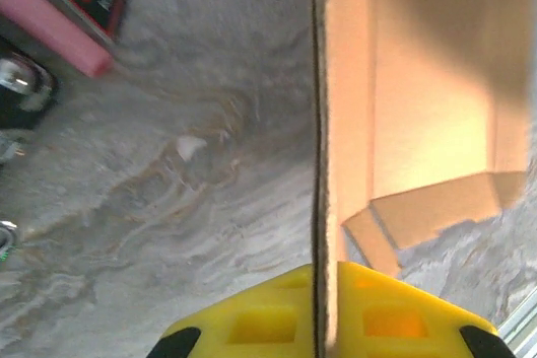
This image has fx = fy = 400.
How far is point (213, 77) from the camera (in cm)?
30.7
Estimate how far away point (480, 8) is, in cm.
31.8
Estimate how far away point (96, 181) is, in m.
0.294
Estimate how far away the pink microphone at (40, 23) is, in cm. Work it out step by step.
Real span: about 2.3 cm
Edges: (32, 34), (54, 8)
Span in the image = sqrt((54 - 32)^2 + (34 - 8)^2) = 34 px
Distance from the camera = focal length * real span / span in the image = 400 * 2.3 / 34 = 27.1 cm
